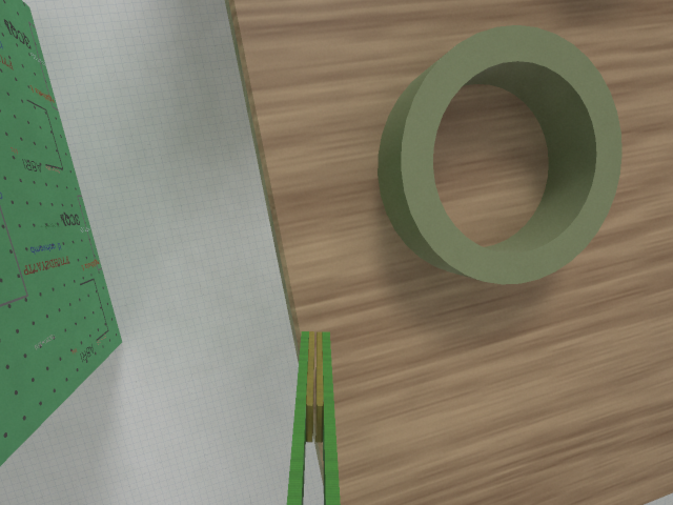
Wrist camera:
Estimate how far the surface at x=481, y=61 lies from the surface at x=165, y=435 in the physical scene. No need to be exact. About 94 centimeters apart.
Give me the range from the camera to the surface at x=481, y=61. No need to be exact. Depth: 14 centimeters.
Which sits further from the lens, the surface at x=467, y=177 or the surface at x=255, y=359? The surface at x=255, y=359 is more distant.
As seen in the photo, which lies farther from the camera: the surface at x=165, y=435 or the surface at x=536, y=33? It's the surface at x=165, y=435.
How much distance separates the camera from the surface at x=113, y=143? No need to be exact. The surface at x=113, y=143 sits about 70 centimeters away.
